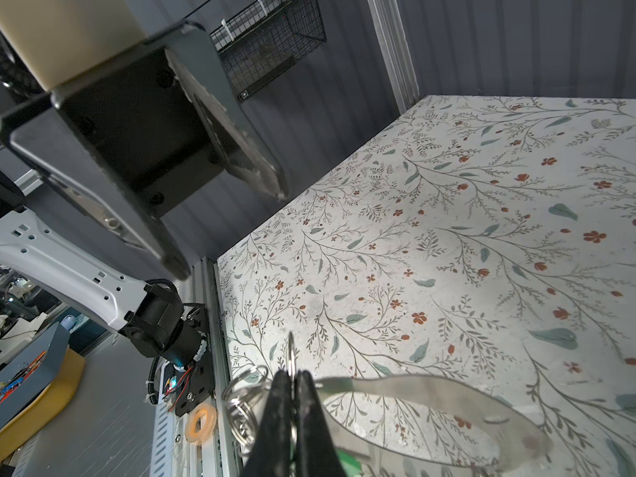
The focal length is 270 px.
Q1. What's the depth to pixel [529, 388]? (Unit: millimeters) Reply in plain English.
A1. It's about 258 millimetres away.

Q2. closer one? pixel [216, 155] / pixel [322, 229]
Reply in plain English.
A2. It's pixel [216, 155].

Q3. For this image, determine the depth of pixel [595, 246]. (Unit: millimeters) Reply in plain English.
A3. That's 313 millimetres.

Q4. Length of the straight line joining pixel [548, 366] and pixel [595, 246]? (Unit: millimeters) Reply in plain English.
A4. It comes to 141 millimetres.

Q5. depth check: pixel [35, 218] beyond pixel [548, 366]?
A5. yes

